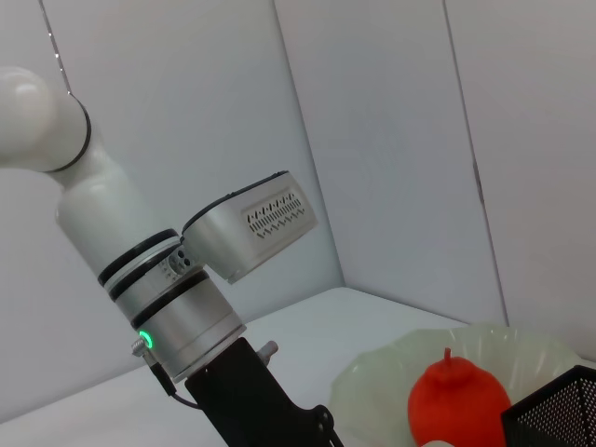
Judging by eye, the surface at (x=398, y=316) is 801 millimeters from the camera.
Judging by eye, the orange at (x=456, y=402) is 463 millimeters from the camera.
Judging by eye, the surface at (x=363, y=179) is 834 millimeters from the camera.
Judging by eye, the surface at (x=502, y=154) is 579 millimeters from the camera.
Judging by eye, the surface at (x=196, y=97) is 873 millimeters from the camera.
Judging by eye, the surface at (x=307, y=153) is 964 millimeters from the camera.
Seen from the camera, the surface at (x=190, y=267) lies at a depth of 369 millimeters.
The camera is separated from the surface at (x=229, y=87) by 893 millimeters.
